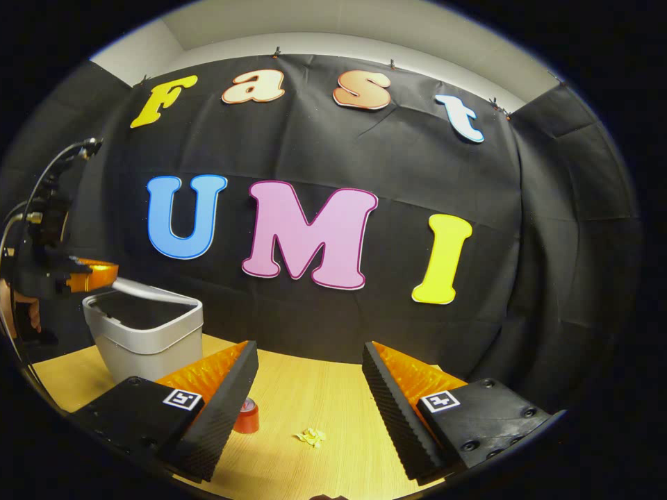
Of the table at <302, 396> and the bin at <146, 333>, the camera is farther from the table.
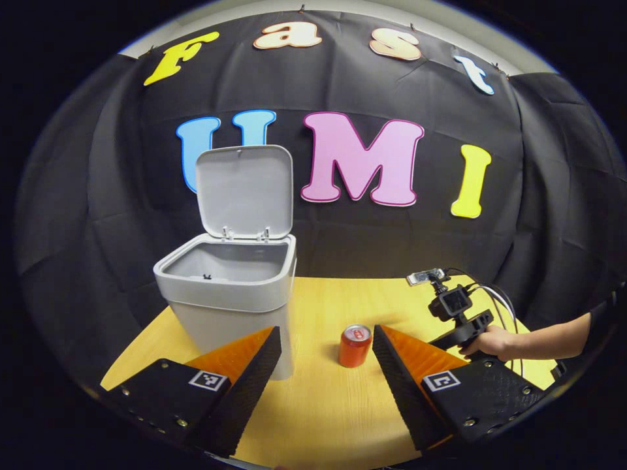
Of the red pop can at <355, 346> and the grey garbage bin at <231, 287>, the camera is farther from the red pop can.
